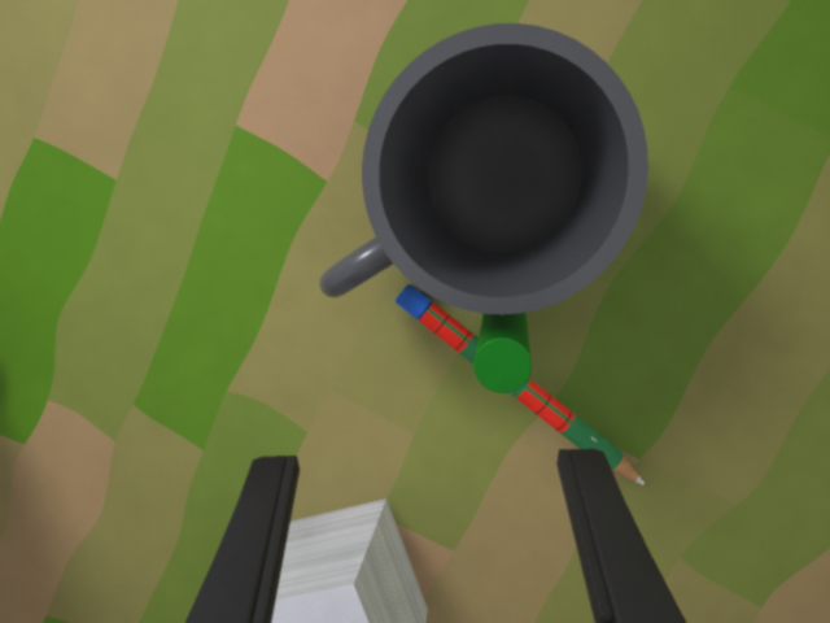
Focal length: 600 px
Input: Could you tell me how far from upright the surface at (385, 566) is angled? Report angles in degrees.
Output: 0 deg
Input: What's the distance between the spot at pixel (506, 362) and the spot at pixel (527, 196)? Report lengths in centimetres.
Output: 8.5 cm
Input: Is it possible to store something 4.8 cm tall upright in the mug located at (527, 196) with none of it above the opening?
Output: yes
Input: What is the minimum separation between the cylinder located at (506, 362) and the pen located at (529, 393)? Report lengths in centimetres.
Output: 0.8 cm
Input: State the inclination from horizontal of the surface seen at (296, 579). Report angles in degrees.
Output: 90 deg
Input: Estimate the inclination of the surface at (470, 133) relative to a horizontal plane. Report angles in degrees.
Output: 0 deg
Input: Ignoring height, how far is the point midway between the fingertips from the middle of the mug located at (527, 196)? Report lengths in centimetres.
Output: 5.2 cm
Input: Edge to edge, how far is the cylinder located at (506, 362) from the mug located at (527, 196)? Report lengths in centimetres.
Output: 0.7 cm
